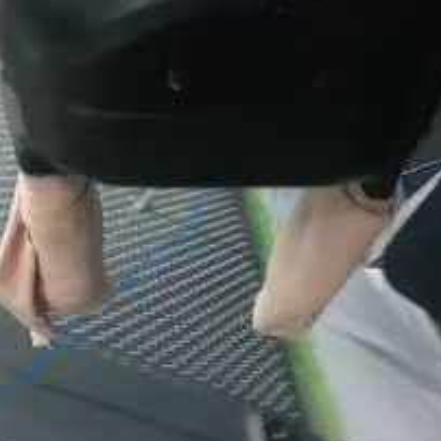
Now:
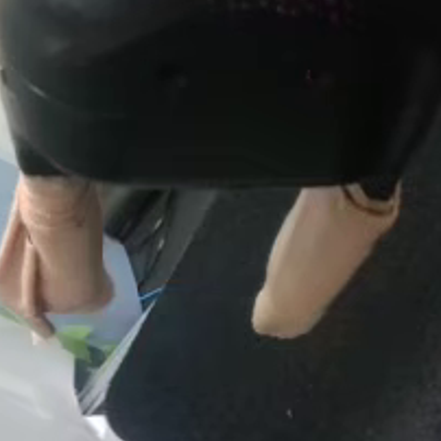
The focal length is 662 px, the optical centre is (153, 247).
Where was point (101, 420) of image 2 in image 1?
[379, 270]
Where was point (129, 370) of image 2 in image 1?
[412, 230]
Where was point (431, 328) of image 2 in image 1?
out of view
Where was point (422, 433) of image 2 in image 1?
out of view
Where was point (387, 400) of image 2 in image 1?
out of view
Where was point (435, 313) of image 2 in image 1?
out of view
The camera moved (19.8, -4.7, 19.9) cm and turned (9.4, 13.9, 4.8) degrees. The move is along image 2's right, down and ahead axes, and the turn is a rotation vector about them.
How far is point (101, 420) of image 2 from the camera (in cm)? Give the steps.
Match in image 1: (379, 270)
Lens distortion: small
With the camera's turn undone = (379, 270) rotated by (-9.4, -13.9, -4.8) degrees = (218, 365)
Shift in x = 218 - 101 = 117 px
Pixels from centre = 218 - 153 = 65 px
Depth = (focal length * move right - pixels from centre * move ahead) / shift = (662 * 19.8 - 65 * 19.9) / 117 = (13107.6 - 1293.5) / 117 = 11814.1 / 117 = 101.0 cm
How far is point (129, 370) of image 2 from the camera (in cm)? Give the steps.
Match in image 1: (412, 230)
Lens distortion: small
With the camera's turn undone = (412, 230) rotated by (-9.4, -13.9, -4.8) degrees = (243, 323)
Shift in x = 243 - 129 = 114 px
Pixels from centre = 243 - 153 = 90 px
Depth = (focal length * move right - pixels from centre * move ahead) / shift = (662 * 19.8 - 90 * 19.9) / 114 = (13107.6 - 1791) / 114 = 11316.6 / 114 = 99.3 cm
